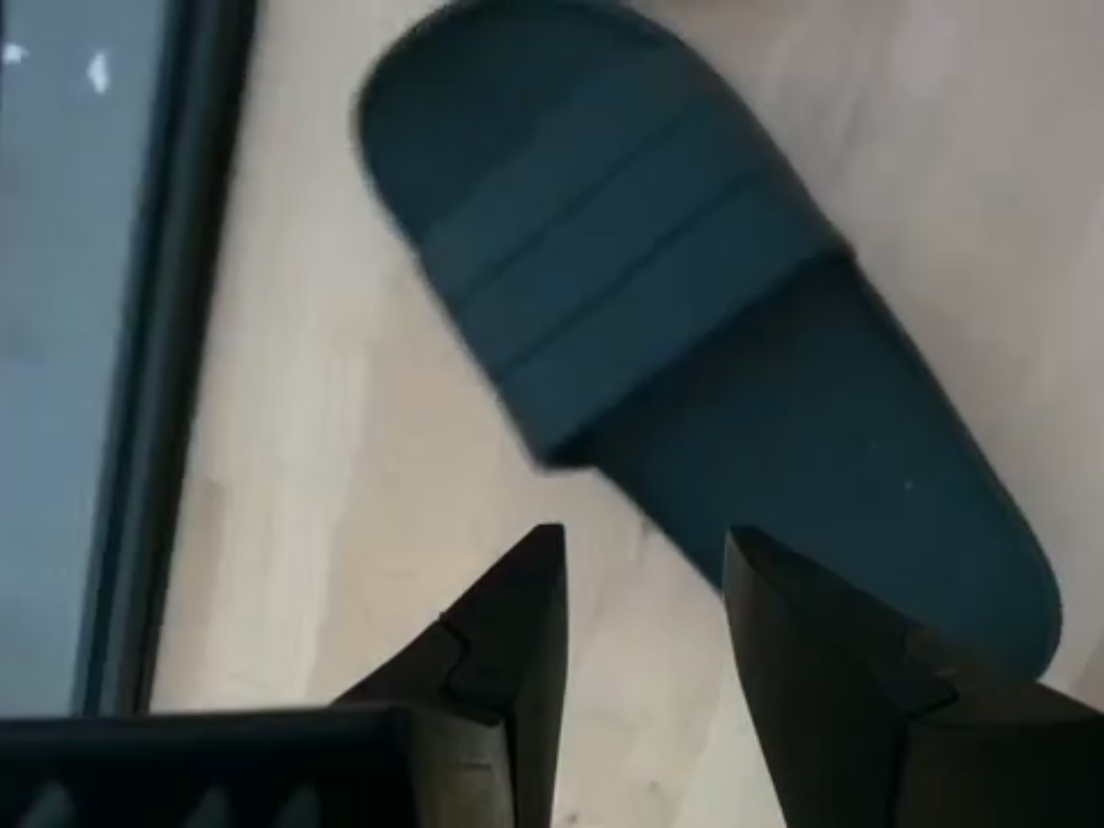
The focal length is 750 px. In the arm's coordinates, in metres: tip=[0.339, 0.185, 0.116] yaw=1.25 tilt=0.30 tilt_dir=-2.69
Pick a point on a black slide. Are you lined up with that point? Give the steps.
Black slide: pixel (734, 428)
Where the gripper would land: (692, 446)
Offset right in the picture: about 0.011 m
Offset up in the picture: about 0.006 m
Picture right, in the arm's axes = (cos(yaw), sin(yaw)) = (cos(1.25), sin(1.25)) = (0.315, 0.949)
Picture up, in the arm's axes = (-sin(yaw), cos(yaw)) = (-0.949, 0.315)
Move = offset right * picture right + offset up * picture up = 0.011 * (0.315, 0.949) + 0.006 * (-0.949, 0.315) = (-0.002, 0.012) m
Target = tip + move = (0.339, 0.185) + (-0.002, 0.012) = (0.337, 0.197) m
Length of the move = sqrt((-0.002)^2 + 0.012^2) = 0.012 m
Lined up (within 0.02 m)? 0.012 < 0.02, so yes
